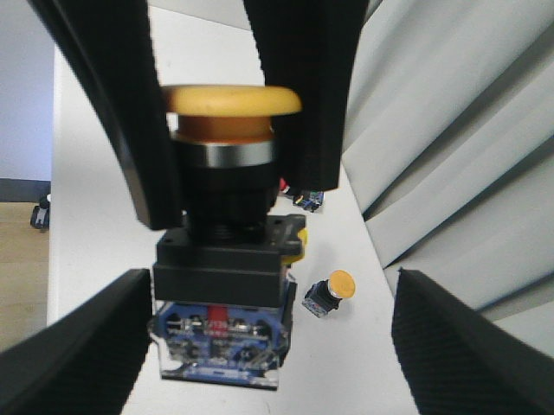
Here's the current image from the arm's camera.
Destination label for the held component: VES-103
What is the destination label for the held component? VES-103
The spot at (408, 20) is it farther from camera than the held yellow button at (227, 233)? Write 1 for yes and 0 for no. 1
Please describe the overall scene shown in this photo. A black gripper holds a push-button component with an orange-yellow cap and a dark body above a white surface. Other small components, including another with an orange-yellow cap, lie on the surface behind it. Pale grey draped material is visible on the right.
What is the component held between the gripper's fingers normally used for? Operating an electrical circuit by pressing
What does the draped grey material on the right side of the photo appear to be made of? It appears to be made of fabric.
